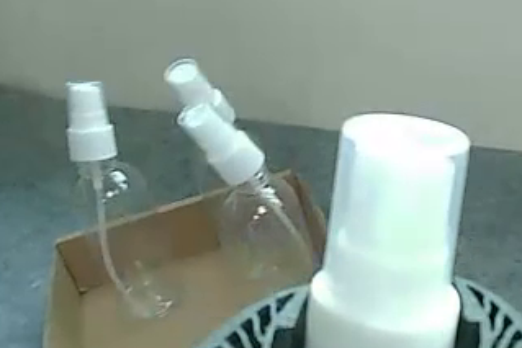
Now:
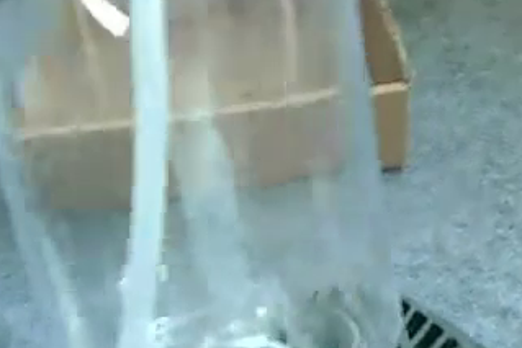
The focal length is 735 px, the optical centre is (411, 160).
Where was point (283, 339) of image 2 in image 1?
out of view
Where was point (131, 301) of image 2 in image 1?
out of view
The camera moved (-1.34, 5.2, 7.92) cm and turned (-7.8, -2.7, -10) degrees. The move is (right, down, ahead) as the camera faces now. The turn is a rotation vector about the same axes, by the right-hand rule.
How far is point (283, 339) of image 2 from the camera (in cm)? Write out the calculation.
Same point in image 1: out of view, so can't triangulate
Depth by eye: about 8.4 cm
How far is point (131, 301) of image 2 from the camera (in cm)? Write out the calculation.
Same point in image 1: out of view, so can't triangulate
Depth by eye: about 7.7 cm
